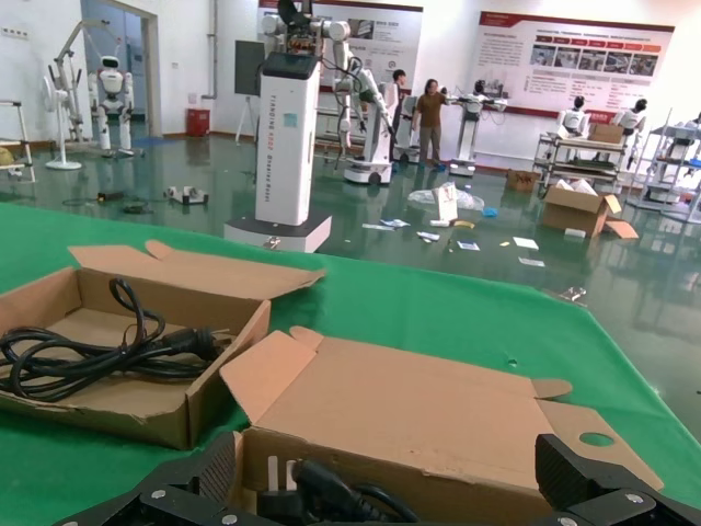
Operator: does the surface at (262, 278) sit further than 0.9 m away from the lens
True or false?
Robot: false
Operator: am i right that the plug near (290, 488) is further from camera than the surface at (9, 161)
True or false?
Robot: false
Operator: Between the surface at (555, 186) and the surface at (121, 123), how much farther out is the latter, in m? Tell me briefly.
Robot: Roughly 1.05 m farther from the camera.
